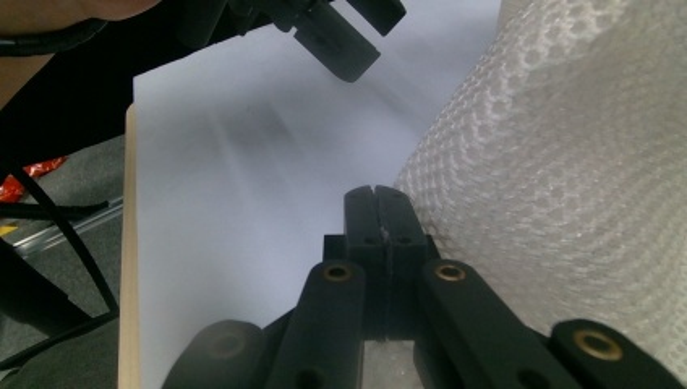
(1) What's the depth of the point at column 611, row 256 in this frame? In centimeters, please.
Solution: 9.2cm
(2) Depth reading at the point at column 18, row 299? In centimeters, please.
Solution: 38.1cm
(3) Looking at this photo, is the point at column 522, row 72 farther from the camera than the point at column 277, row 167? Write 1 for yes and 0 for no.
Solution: 0
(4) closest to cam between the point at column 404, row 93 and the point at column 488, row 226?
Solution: the point at column 488, row 226
